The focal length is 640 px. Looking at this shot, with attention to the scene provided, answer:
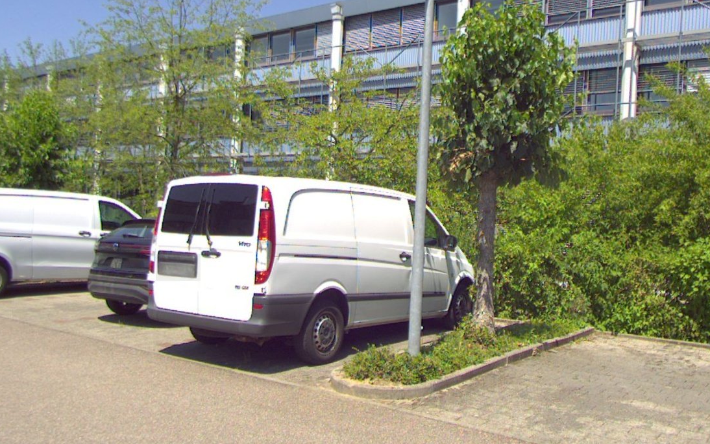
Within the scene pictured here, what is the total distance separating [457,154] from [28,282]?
9.56m

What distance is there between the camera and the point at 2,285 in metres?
12.1

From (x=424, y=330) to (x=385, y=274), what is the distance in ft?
4.07

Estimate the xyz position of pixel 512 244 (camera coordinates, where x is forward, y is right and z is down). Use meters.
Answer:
(9.82, 2.43, 0.33)

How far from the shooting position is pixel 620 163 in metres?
10.0

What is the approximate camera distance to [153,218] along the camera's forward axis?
689cm

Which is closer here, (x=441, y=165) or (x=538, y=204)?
(x=441, y=165)

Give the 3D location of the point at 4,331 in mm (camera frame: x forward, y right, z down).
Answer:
(7806, -4235, 1274)

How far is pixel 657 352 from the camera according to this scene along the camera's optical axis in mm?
7538

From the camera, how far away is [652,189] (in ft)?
32.1

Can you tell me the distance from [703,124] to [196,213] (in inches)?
286

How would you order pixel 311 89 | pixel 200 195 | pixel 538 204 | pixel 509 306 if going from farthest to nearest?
pixel 311 89 → pixel 538 204 → pixel 509 306 → pixel 200 195

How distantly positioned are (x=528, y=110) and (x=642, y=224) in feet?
13.0

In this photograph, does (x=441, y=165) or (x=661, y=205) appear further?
(x=661, y=205)

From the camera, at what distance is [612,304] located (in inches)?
367

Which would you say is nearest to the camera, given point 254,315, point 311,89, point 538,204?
point 254,315

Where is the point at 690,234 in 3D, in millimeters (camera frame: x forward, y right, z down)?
(8847, 4697, 162)

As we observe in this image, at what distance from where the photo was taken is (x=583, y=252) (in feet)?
32.0

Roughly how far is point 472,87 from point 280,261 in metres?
2.98

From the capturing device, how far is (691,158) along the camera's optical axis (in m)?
9.27

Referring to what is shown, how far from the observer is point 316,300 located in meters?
6.71

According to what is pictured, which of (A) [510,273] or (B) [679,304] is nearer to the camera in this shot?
(B) [679,304]

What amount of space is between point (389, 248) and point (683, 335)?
4.18m
